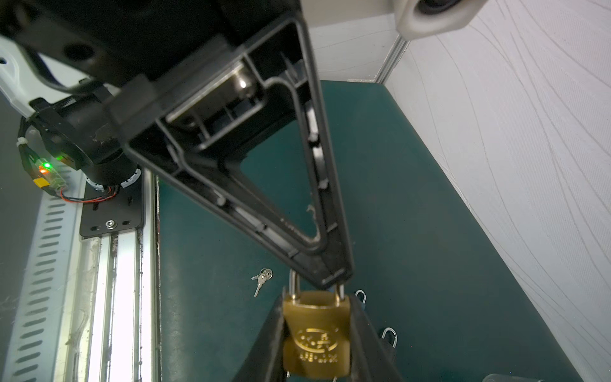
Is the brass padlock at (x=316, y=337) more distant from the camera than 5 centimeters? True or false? true
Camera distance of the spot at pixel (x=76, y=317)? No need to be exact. 26 centimeters
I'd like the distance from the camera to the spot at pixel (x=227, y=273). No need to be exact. 34 centimeters
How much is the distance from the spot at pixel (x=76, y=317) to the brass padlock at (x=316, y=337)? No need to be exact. 36 centimeters
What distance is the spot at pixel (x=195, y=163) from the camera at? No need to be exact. 7 centimeters
